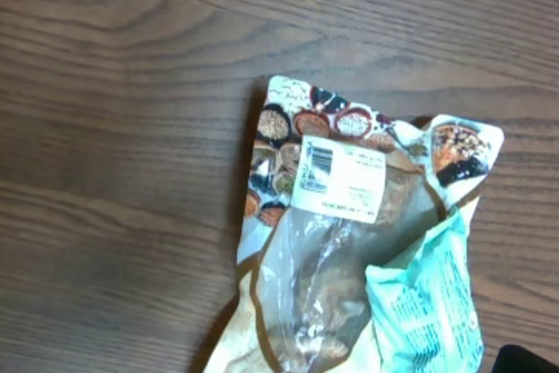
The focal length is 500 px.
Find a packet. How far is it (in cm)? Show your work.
Position in the image: (342, 369)
Edges: (238, 260), (474, 319)
Size in the image = √((474 − 238)² + (319 − 260)²) = 243 px
Physical size ≈ 13.9 cm
Distance = focal length × physical size ÷ size in the image = 500 × 13.9 ÷ 243 = 28.6 cm
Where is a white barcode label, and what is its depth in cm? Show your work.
Position in the image: (338, 188)
Edges: (298, 171), (382, 188)
Size in the image = √((382 − 298)² + (188 − 171)²) = 86 px
Physical size ≈ 4.9 cm
Distance = focal length × physical size ÷ size in the image = 500 × 4.9 ÷ 86 = 28.5 cm
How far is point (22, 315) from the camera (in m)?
0.31
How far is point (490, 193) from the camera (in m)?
0.31
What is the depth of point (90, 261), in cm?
30.5
